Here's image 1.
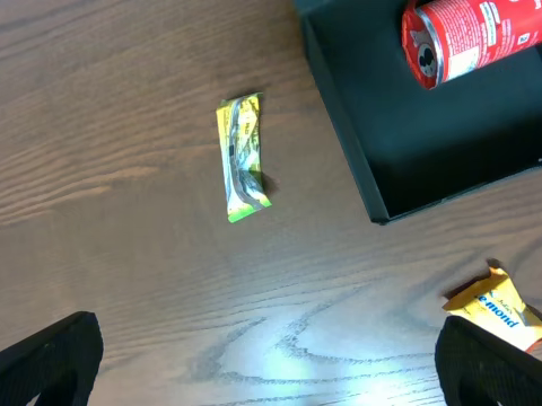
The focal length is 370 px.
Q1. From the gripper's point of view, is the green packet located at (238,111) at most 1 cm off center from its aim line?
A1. No

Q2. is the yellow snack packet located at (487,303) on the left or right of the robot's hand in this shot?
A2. Right

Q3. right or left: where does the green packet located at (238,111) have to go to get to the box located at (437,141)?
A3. Right

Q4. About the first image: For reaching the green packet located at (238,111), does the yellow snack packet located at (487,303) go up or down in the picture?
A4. Up

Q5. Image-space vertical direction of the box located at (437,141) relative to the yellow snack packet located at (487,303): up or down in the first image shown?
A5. Up

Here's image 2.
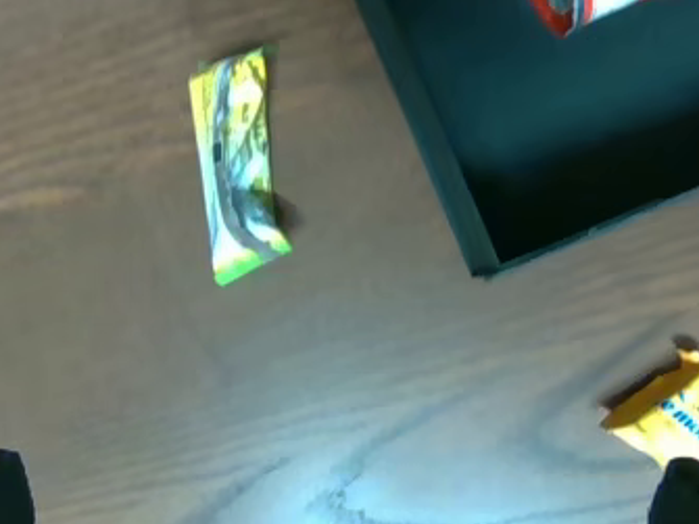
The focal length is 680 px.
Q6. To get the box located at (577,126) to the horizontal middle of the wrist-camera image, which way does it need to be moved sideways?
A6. Left

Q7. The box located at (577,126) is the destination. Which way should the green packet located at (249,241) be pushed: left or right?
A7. Right

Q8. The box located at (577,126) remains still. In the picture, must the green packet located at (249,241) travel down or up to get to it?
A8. Up

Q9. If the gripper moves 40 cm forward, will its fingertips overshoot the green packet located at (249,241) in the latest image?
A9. Yes

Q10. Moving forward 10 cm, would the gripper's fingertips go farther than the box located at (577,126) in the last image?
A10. No

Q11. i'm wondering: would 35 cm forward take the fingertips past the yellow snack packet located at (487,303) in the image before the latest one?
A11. Yes

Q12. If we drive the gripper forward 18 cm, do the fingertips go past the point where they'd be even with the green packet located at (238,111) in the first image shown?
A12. No

